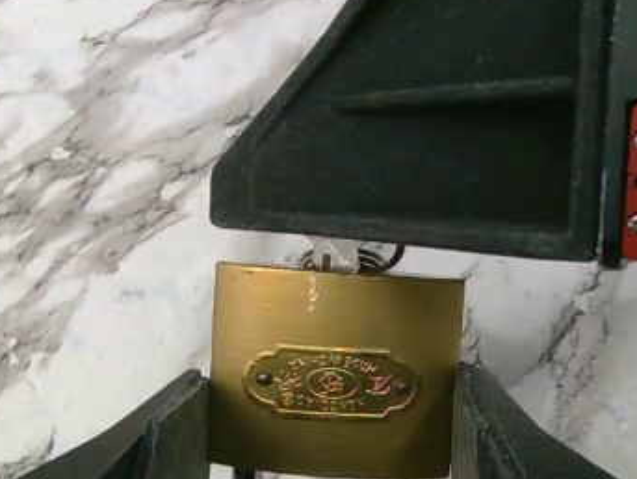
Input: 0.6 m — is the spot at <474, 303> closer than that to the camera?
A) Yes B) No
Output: A
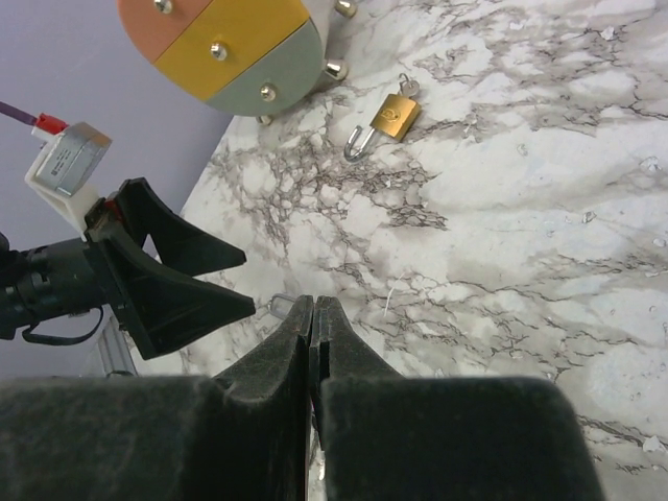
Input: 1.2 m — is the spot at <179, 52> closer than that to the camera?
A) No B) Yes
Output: B
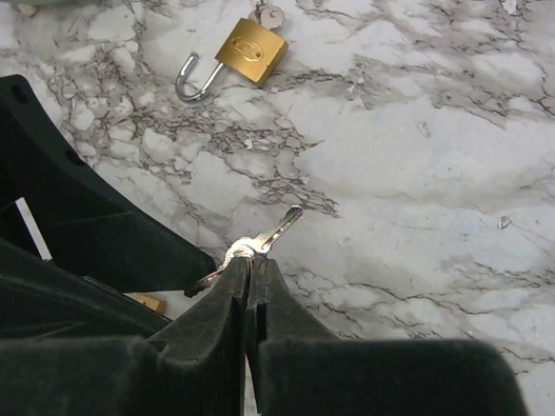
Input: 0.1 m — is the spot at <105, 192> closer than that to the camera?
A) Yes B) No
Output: B
